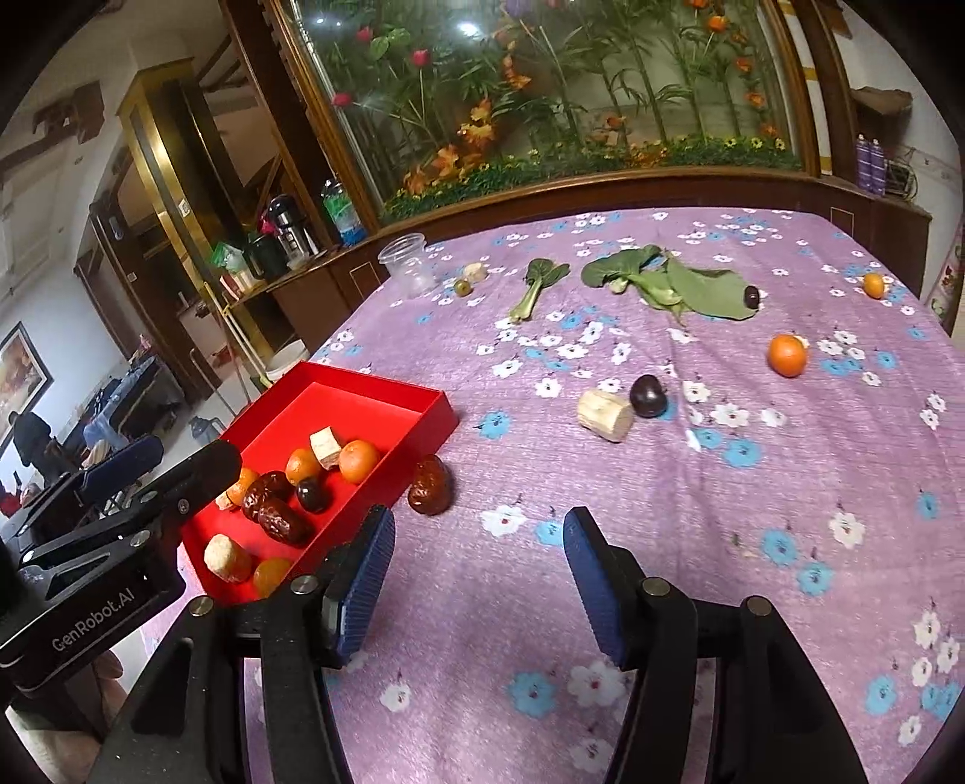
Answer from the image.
Q1. Going from the small orange located at (785,355) to the wrinkled brown date located at (430,494), what are the camera-frame left/right, up/down and forward/back distances? I need it in centimeters. Positive means right and up and forward.
A1. -25.8, -9.3, 2.3

Q2. How far should the red tray located at (286,423) move left/right, up/down and forward/back, in the camera's frame, to reach where the wrinkled brown date located at (430,494) is? I need it in centimeters. Positive means right and up and forward.
A2. 18.4, -4.1, -15.2

Q3. Is the wrinkled brown date narrow enough to fit in a gripper that opens to 6 centimeters? Answer yes or no.
A3. yes

